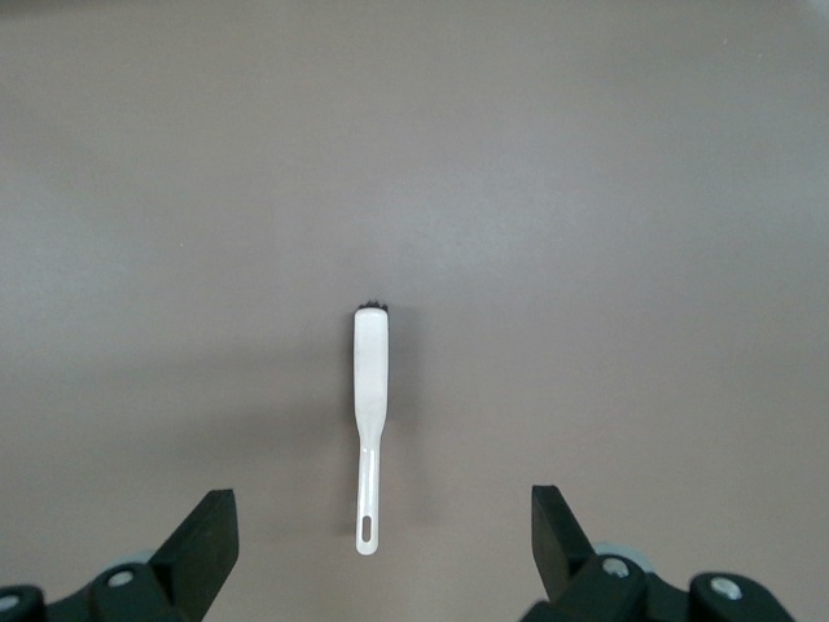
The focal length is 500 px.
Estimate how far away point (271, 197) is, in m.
0.602
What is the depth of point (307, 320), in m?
0.617
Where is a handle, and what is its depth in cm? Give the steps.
Location: (369, 456)
Edges: (366, 554), (369, 449)
Size in pixels = sqrt((369 - 366)**2 + (554 - 449)**2) = 105 px
Physical size ~ 11.7 cm
Depth = focal length * physical size / size in pixels = 500 * 11.7 / 105 = 55.7 cm
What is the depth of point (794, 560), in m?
0.668
